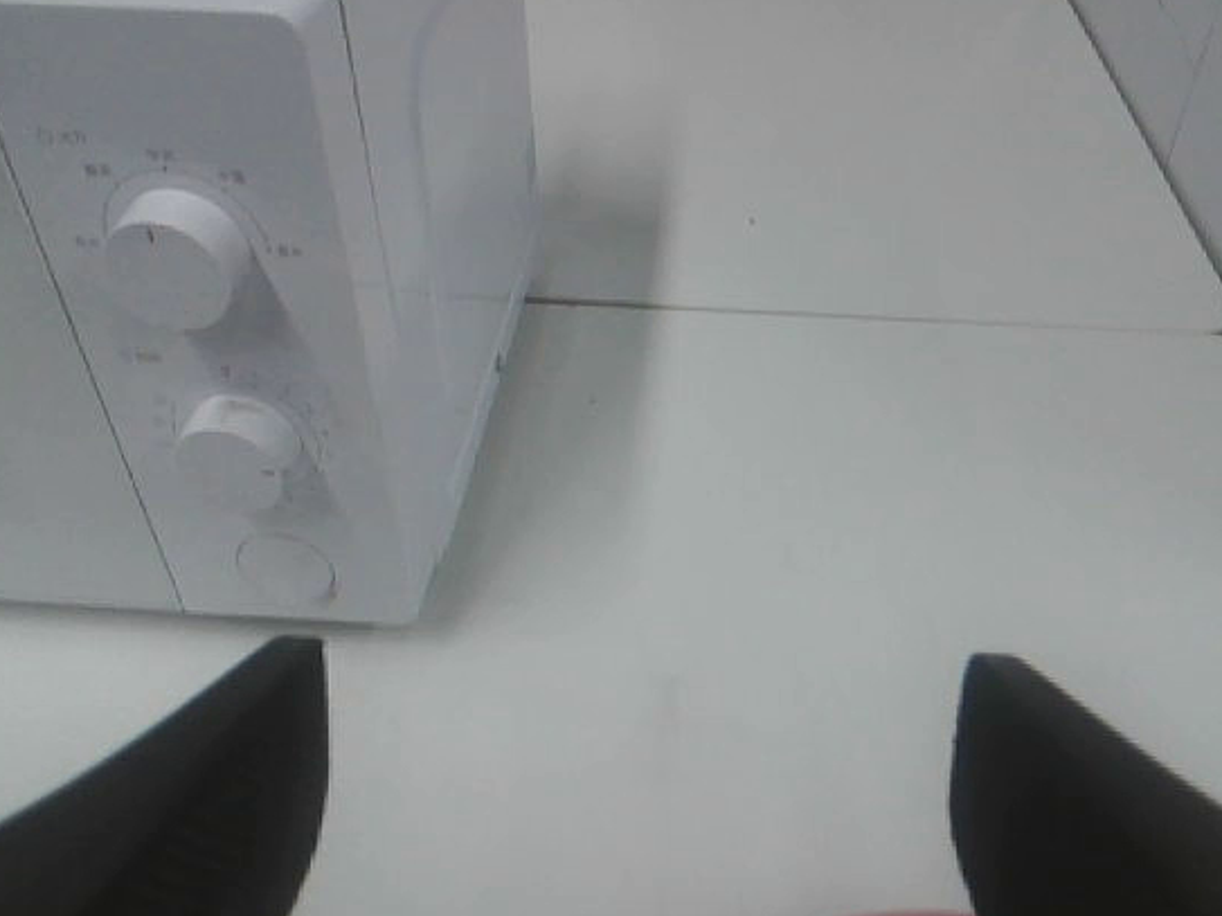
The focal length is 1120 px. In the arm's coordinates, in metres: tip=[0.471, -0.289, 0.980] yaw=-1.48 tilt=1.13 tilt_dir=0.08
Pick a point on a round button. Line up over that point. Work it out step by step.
Round button: pixel (181, 257)
Spot straight below the gripper: below the image
Gap right in the image ≈ -0.125 m
Gap up in the image ≈ 0.193 m
Image right, in the arm's axes = (cos(yaw), sin(yaw)) = (cos(-1.48), sin(-1.48)) = (0.091, -0.996)
Image up, in the arm's axes = (-sin(yaw), cos(yaw)) = (0.996, 0.091)
Move = gap right × image right + gap up × image up = -0.125 × (0.091, -0.996) + 0.193 × (0.996, 0.091) = (0.181, 0.142) m
New position = tip + move = (0.471, -0.289) + (0.181, 0.142) = (0.652, -0.147) m
Length of the move = √(0.181² + 0.142²) = 0.230 m
Lined up already (within 0.02 m)? 0.230 ≥ 0.02, so no
